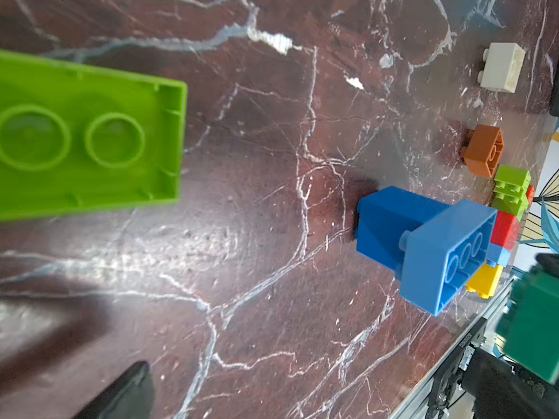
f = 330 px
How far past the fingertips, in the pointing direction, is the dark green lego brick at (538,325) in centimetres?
3.0 centimetres
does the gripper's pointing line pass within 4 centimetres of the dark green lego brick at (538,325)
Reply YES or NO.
NO
